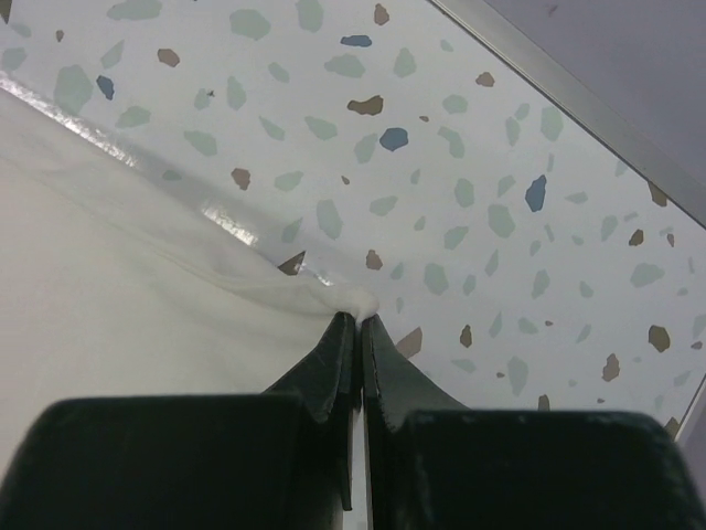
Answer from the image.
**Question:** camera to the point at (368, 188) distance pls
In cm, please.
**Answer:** Roughly 22.8 centimeters

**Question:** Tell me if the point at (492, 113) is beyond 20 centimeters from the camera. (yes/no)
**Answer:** Yes

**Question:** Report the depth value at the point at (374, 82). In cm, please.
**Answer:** Roughly 22.8 centimeters

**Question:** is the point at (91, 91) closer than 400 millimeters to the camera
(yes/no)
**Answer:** Yes

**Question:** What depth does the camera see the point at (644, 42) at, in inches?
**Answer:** Roughly 10.0 inches

